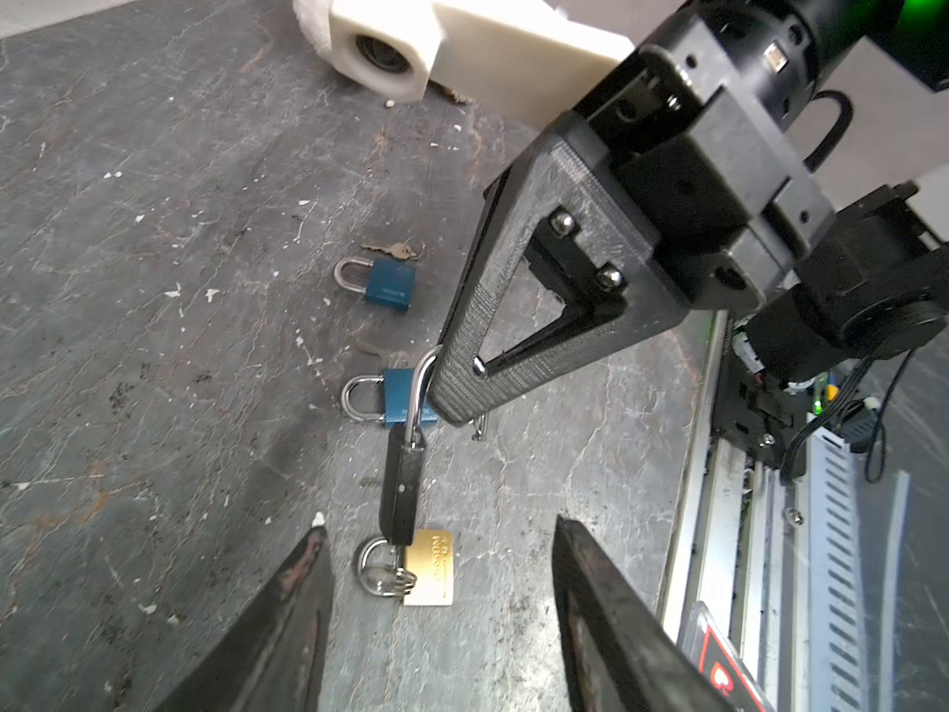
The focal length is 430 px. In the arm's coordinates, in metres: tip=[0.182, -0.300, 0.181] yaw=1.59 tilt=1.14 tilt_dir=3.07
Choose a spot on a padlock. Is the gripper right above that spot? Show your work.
Padlock: pixel (393, 275)
Going straight down, the gripper lands at: (385, 623)
Offset right in the picture ≈ -0.011 m
Offset up in the picture ≈ 0.209 m
Picture right, in the arm's axes = (cos(yaw), sin(yaw)) = (cos(1.59), sin(1.59)) = (-0.019, 1.000)
Picture up, in the arm's axes = (-sin(yaw), cos(yaw)) = (-1.000, -0.019)
Move = offset right · picture right + offset up · picture up = -0.011 · (-0.019, 1.000) + 0.209 · (-1.000, -0.019) = (-0.209, -0.015) m
Target = tip + move = (0.182, -0.300) + (-0.209, -0.015) = (-0.027, -0.315) m
Length of the move = √((-0.209)² + (-0.015)²) = 0.210 m
Lined up (within 0.02 m)? 0.210 ≥ 0.02, so no
